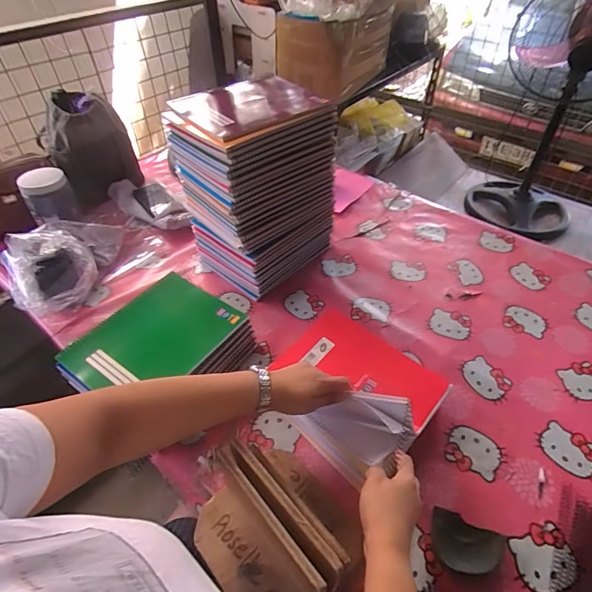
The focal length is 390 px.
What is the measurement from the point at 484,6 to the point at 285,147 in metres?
1.542

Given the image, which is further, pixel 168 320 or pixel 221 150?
pixel 168 320

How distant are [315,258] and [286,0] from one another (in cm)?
76.2

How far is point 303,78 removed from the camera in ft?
3.791

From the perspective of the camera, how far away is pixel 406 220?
1016mm

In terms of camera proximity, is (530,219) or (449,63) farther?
(449,63)

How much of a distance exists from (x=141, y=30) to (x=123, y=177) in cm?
47.7

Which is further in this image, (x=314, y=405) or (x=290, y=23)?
(x=290, y=23)

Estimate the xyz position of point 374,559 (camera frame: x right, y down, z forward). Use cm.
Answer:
(8.0, 26.4, 40.5)

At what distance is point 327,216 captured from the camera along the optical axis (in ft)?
2.848

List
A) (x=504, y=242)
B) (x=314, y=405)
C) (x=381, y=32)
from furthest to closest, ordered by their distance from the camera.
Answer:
1. (x=381, y=32)
2. (x=504, y=242)
3. (x=314, y=405)

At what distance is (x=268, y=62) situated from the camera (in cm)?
117.6

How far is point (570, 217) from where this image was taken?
150.8cm

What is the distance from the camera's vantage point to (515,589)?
0.497 metres

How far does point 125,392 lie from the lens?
45.0cm

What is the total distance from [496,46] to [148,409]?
1825mm

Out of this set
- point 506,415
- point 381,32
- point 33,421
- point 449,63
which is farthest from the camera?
point 449,63

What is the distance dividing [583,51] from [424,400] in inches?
44.79

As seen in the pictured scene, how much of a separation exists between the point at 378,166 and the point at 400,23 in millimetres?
508

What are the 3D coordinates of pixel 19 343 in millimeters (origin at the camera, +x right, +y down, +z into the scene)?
(-843, 142, 1221)

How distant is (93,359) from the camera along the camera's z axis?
25.20 inches

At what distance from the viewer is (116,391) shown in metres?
0.448

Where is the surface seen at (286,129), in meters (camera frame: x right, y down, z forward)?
(-0.017, -0.283, 0.652)
